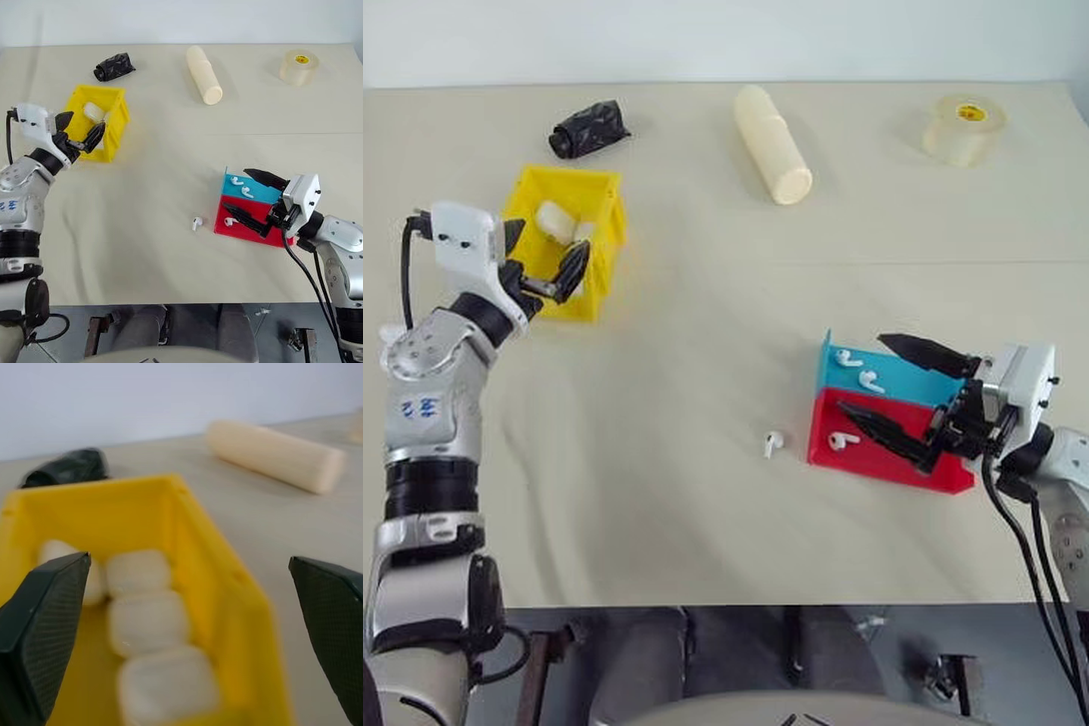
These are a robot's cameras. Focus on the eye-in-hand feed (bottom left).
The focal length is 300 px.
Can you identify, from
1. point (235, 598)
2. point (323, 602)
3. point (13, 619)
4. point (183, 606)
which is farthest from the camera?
point (183, 606)

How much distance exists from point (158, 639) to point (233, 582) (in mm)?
65

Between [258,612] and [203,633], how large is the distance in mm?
70

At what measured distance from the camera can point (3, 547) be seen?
0.17 metres

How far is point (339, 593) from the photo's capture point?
0.07 meters

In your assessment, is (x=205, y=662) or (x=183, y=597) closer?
(x=205, y=662)

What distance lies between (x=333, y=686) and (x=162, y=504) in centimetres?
18.7

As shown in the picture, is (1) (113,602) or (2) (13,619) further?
(1) (113,602)

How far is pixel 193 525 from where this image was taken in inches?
7.60

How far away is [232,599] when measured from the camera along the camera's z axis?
144 millimetres

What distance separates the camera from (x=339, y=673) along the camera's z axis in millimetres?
75

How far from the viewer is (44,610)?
0.208 feet

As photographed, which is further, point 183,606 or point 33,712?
point 183,606

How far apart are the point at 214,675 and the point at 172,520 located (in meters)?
0.12

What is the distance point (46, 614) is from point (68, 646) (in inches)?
0.77

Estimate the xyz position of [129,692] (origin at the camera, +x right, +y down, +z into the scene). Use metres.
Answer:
(-0.026, 0.075, 0.150)

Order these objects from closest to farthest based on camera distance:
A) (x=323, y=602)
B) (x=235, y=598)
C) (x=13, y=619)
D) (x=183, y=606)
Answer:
1. (x=13, y=619)
2. (x=323, y=602)
3. (x=235, y=598)
4. (x=183, y=606)

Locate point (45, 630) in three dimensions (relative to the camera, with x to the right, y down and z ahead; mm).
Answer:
(-30, 19, 64)

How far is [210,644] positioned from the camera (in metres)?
0.18

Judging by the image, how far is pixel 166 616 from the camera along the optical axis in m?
0.20

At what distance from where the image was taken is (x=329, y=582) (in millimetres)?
79

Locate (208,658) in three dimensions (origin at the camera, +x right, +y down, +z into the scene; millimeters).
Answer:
(15, 66, 174)
